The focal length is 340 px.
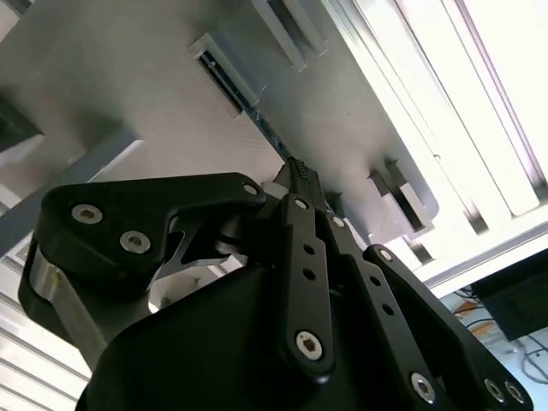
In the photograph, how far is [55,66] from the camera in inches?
6.68

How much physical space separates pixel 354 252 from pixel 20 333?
0.316 m

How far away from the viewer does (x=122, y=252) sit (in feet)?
0.238

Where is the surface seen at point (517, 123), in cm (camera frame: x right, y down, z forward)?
(13.3, -4.3, 18.2)

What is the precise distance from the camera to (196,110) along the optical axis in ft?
0.583

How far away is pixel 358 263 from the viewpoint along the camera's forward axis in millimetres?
103

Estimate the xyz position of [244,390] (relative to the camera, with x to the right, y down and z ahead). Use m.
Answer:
(-0.005, 0.033, 0.060)

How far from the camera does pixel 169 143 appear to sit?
18.8 centimetres

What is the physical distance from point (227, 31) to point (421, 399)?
15.9 centimetres

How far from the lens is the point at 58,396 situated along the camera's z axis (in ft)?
1.107

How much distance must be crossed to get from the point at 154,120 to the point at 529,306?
3.447 feet

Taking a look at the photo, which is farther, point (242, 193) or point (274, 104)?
point (274, 104)

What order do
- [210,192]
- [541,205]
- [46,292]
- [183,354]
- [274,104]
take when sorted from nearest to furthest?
[183,354]
[46,292]
[210,192]
[274,104]
[541,205]

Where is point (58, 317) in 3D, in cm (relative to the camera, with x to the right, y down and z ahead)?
(-5.4, 2.9, 8.4)

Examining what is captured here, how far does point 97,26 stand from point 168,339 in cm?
16.0

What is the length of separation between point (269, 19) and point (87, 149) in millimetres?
126

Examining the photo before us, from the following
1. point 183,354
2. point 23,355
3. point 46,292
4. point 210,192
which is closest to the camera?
point 183,354

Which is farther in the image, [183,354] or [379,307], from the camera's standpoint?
[379,307]

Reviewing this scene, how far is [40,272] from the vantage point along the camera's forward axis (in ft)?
0.262

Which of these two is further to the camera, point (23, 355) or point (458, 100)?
point (23, 355)

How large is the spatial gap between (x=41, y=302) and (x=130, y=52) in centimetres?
12.8

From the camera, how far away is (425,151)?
7.55 inches

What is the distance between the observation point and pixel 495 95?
17.4 centimetres
